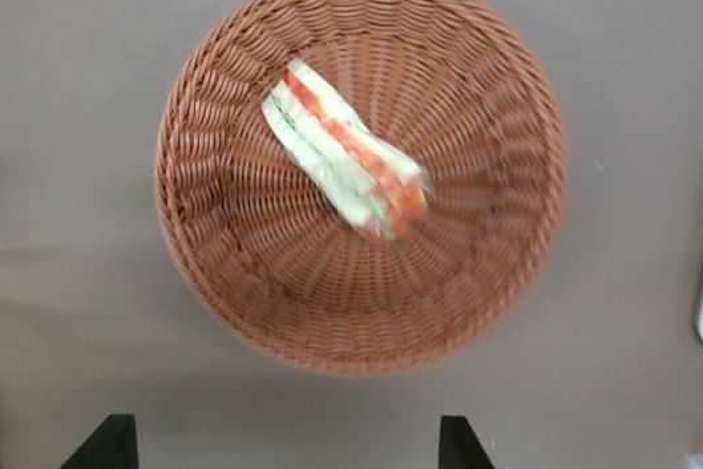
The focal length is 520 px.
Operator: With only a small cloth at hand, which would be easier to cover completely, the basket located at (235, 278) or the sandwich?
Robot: the sandwich
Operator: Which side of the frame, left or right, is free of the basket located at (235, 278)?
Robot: right
